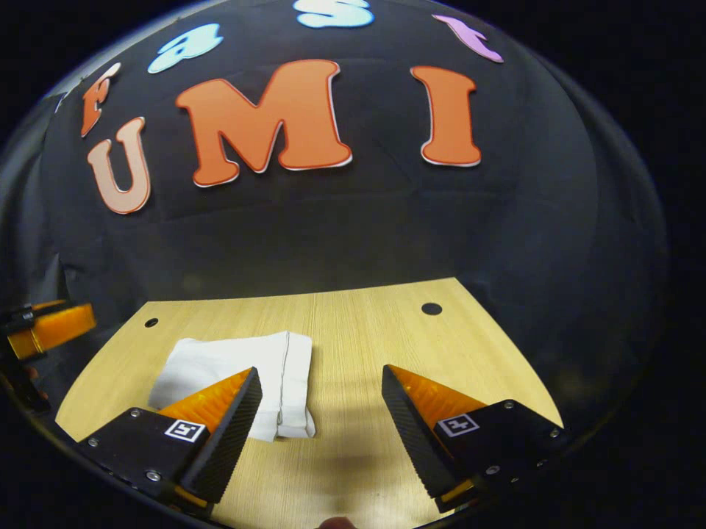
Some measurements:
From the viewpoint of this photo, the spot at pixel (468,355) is 16 inches away.
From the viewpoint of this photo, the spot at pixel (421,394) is 4 inches away.
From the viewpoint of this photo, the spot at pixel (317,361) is 17 inches away.
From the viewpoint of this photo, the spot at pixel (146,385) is 12 inches away.
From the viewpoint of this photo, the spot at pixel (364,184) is 19 inches away.
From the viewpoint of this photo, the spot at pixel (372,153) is 18 inches away.
